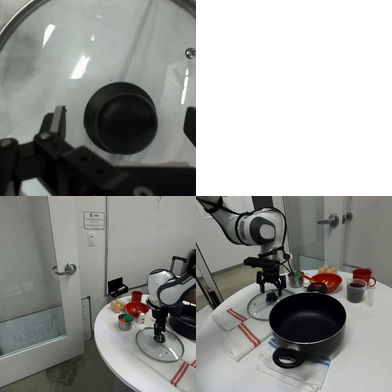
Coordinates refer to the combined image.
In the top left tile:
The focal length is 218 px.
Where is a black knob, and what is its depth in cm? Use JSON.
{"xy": [128, 124], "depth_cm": 17.3}
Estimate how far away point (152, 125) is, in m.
0.18
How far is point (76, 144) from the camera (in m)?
0.21
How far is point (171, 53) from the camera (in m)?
0.21
